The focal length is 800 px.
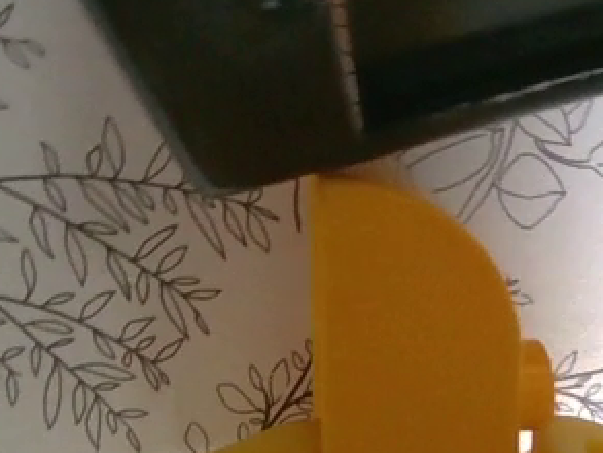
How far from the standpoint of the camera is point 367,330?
0.075 m

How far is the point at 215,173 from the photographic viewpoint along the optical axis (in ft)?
0.222

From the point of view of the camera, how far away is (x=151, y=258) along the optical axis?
10.4 centimetres

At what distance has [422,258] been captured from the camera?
0.073 metres

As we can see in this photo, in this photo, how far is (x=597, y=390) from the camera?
110 mm

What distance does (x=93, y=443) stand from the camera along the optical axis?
0.361ft

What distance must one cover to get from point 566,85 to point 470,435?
0.034m

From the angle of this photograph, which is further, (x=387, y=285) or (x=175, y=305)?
(x=175, y=305)

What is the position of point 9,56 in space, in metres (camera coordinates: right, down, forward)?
(-0.034, -0.020, 0.098)

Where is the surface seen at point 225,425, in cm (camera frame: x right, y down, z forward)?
(-1.0, 2.6, 11.0)

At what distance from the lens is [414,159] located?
4.02 inches

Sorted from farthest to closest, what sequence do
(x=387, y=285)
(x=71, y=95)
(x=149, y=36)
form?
(x=71, y=95)
(x=387, y=285)
(x=149, y=36)

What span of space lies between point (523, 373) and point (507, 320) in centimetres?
1.2

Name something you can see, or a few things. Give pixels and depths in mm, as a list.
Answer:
- upright orange lego (398, 367): 76 mm

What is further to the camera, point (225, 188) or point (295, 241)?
point (295, 241)

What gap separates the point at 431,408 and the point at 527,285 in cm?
3.6

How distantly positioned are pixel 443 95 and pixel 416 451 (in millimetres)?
34

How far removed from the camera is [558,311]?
107mm
